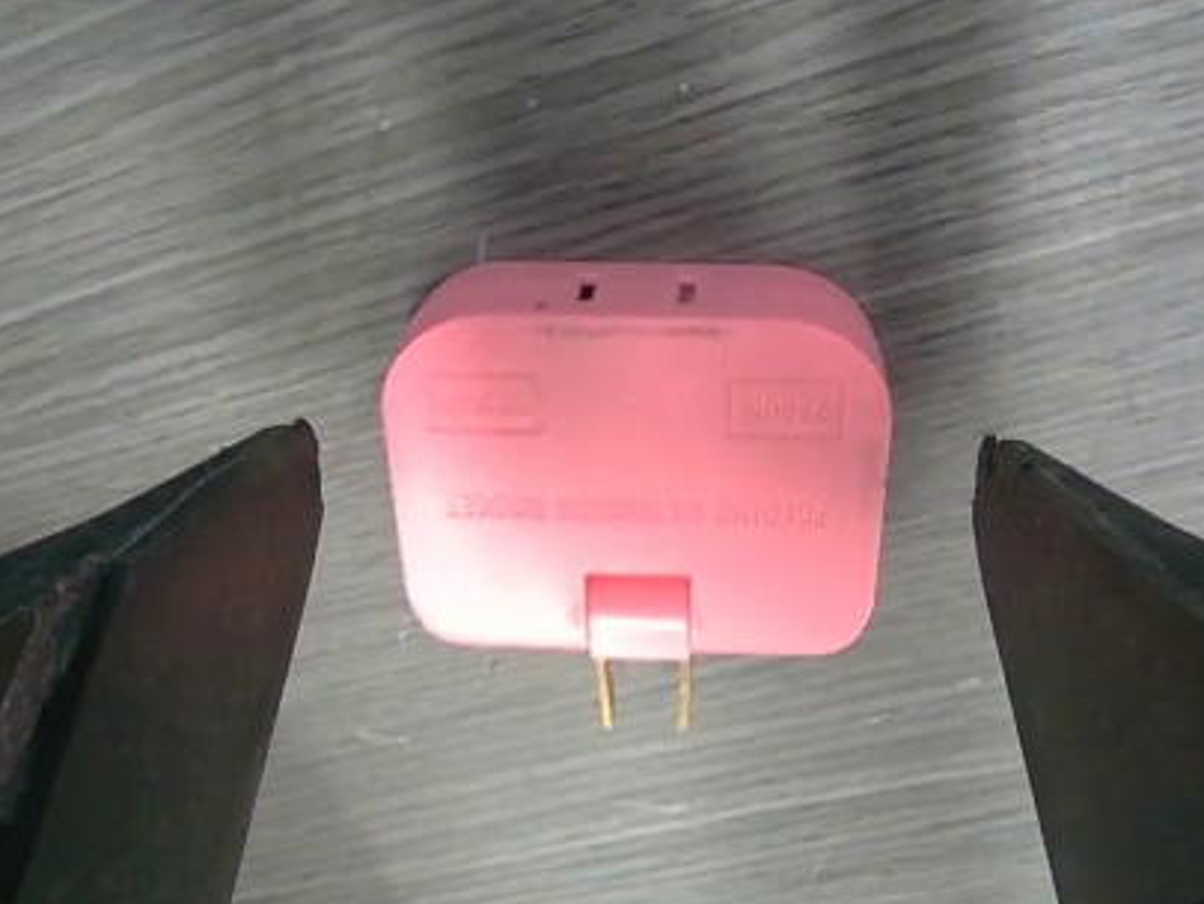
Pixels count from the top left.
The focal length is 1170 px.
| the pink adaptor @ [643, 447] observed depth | 15 cm |
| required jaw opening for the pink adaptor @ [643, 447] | 6 cm |
